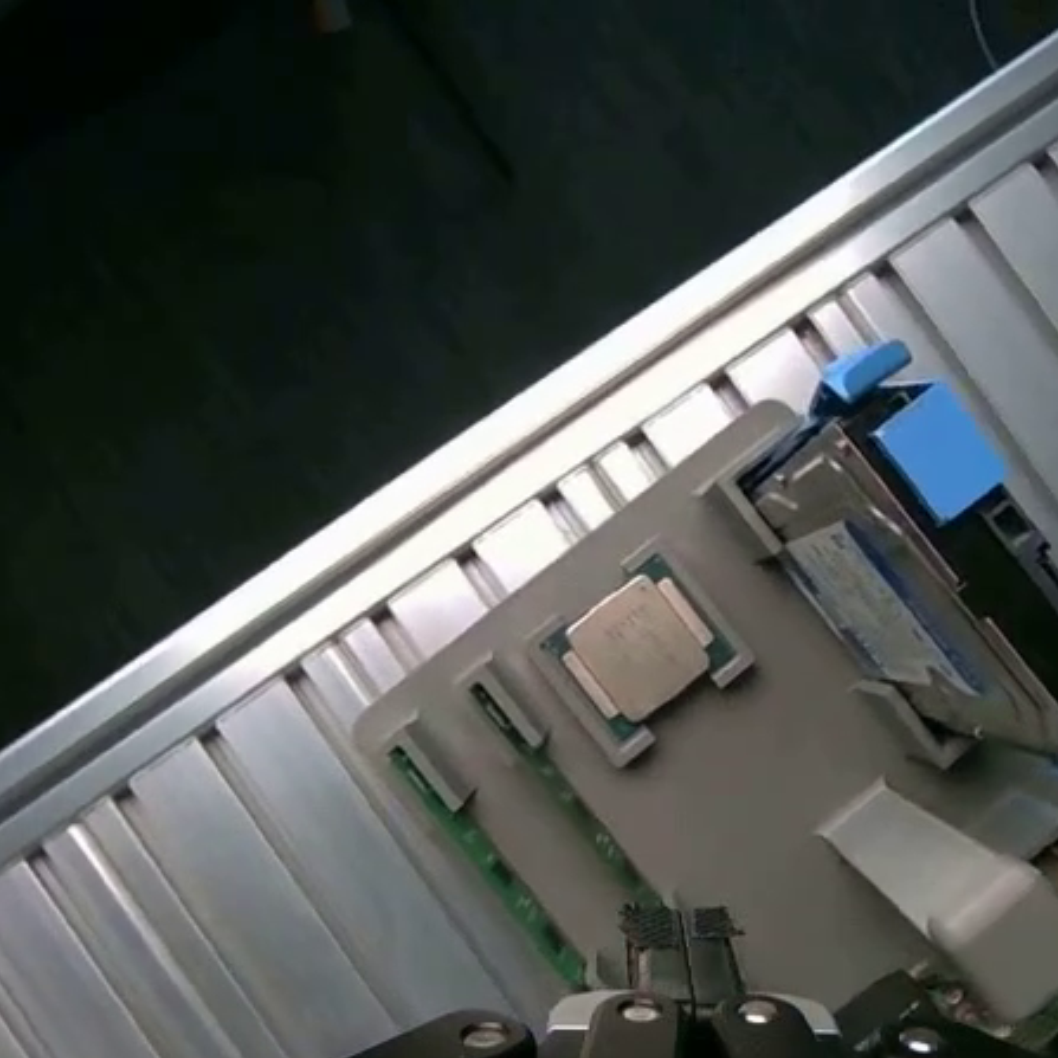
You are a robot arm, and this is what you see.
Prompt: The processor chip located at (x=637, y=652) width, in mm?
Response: 48 mm

